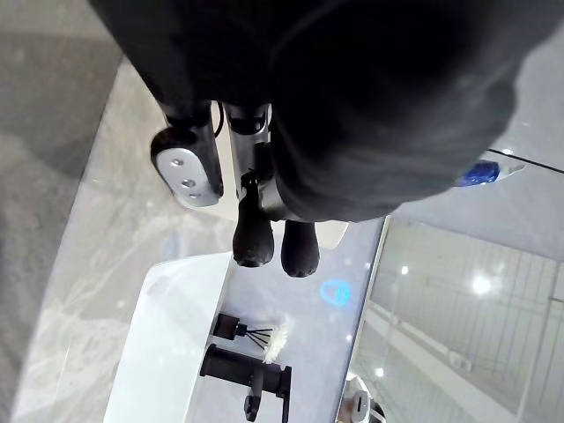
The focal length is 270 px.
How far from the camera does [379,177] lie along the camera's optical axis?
0.216 feet

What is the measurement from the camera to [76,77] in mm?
95

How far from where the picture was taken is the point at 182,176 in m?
0.09

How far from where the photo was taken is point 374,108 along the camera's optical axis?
5.4 centimetres

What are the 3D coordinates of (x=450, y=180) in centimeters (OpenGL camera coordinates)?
(4.2, 1.1, -7.0)

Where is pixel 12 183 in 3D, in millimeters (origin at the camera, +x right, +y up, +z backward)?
(-98, 13, -94)

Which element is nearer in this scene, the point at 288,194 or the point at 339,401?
the point at 288,194

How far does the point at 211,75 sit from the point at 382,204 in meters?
0.06

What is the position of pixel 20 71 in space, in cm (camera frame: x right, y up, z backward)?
(-9.7, 5.4, -9.4)

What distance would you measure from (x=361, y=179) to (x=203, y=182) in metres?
0.06

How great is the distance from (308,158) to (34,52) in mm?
111

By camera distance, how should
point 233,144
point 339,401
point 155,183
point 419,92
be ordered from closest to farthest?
point 419,92, point 233,144, point 155,183, point 339,401

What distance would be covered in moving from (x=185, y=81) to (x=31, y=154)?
2.72 inches

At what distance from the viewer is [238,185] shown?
0.384 ft

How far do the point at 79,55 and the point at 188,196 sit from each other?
62 mm

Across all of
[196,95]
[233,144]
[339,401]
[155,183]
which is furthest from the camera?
[339,401]

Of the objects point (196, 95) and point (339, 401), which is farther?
point (339, 401)

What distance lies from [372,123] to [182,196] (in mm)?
80

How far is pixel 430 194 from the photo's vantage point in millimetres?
75

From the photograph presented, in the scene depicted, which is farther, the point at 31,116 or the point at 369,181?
the point at 31,116

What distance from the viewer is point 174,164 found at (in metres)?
0.09

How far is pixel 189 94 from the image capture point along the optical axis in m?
0.07

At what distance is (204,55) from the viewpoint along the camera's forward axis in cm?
6.4
